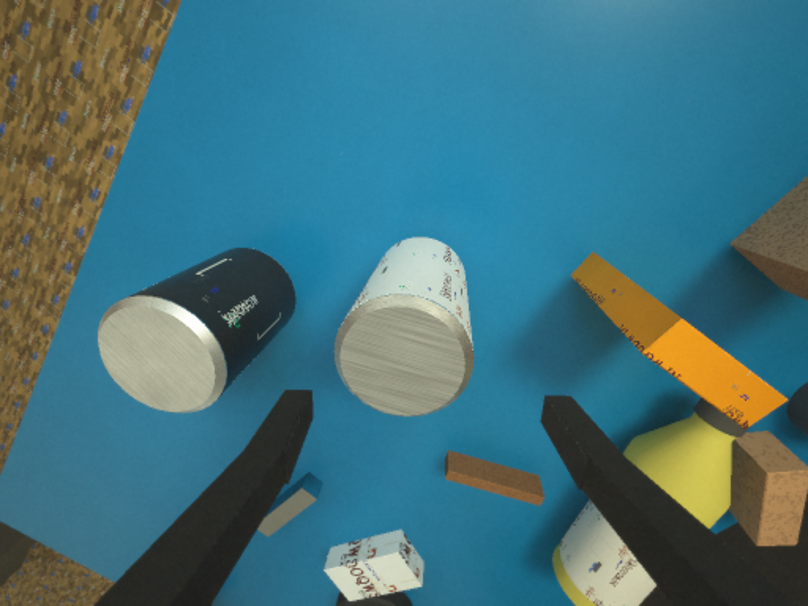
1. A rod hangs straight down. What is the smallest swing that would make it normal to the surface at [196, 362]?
0 degrees
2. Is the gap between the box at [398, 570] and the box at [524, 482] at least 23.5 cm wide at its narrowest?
No
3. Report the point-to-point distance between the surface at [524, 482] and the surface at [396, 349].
23.7 cm
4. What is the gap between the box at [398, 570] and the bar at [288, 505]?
6.5 cm
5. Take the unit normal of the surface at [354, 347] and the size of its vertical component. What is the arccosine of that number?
0 degrees
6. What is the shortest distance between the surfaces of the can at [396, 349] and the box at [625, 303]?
7.4 cm
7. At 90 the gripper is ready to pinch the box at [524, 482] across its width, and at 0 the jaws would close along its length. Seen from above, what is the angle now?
12 degrees
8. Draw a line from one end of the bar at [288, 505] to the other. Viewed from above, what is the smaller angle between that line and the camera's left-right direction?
47 degrees
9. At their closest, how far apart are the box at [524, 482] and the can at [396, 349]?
13.2 cm
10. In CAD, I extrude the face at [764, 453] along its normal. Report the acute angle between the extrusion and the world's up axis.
90 degrees
